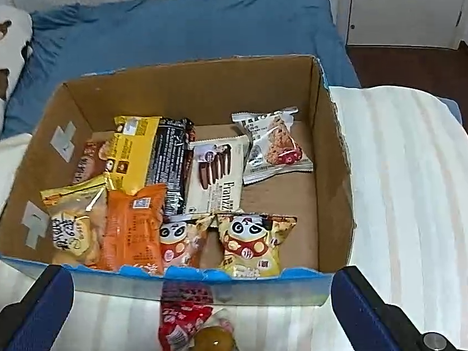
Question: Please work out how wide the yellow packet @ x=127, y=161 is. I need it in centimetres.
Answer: 5.6

